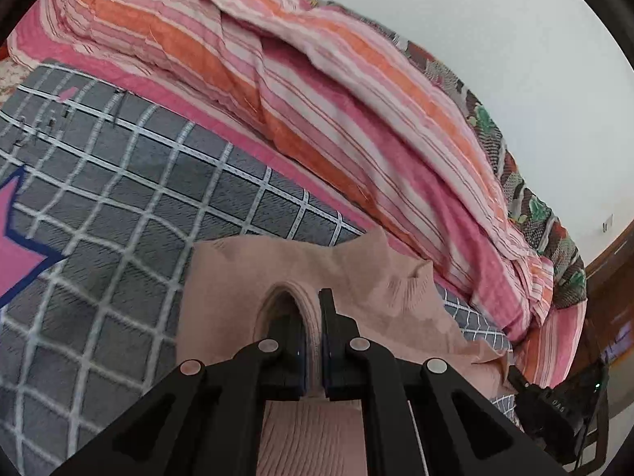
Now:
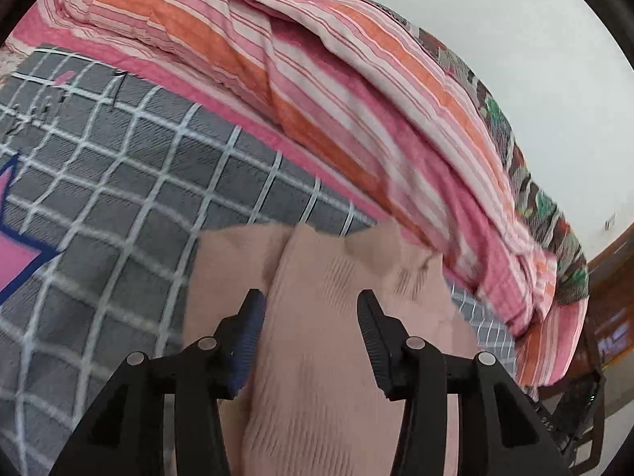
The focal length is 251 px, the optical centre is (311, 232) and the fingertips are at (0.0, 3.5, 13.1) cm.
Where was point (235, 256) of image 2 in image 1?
[228, 265]
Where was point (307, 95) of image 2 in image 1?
[296, 111]
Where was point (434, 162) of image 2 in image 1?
[421, 171]
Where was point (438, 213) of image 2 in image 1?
[428, 222]
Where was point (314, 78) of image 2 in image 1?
[302, 94]
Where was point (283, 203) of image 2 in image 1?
[273, 215]
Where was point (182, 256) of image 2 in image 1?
[177, 264]
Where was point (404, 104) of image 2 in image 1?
[389, 117]
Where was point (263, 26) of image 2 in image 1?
[254, 45]
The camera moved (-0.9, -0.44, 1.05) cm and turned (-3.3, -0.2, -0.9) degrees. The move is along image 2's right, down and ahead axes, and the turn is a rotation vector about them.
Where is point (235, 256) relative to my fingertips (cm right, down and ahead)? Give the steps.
In image 1: (228, 265)
Lens distortion: small
Without the rotation = (228, 265) rotated by (3.3, 0.2, 0.9) degrees = (229, 249)
Disparity in y = 249 - 256 = -7 px, too small to triangulate
Estimated depth ≈ 16.5 cm
Right of the camera ≈ -5.2 cm
Down from the camera ≈ 1.7 cm
From the fingertips = (right, down, depth) - fingertips = (-5.2, 1.7, 16.5) - (0.0, 3.5, 13.1) = (-5.2, -1.8, 3.4) cm
Between the fingers? no
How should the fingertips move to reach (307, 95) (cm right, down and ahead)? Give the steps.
In image 1: (296, 111)
Lens distortion: too large to triangulate
Estimated depth ≈ 23.2 cm
Right of the camera ≈ -0.4 cm
Down from the camera ≈ -14.1 cm
From the fingertips = (right, down, depth) - fingertips = (-0.4, -14.1, 23.2) - (0.0, 3.5, 13.1) = (-0.4, -17.6, 10.1) cm
Between the fingers? no
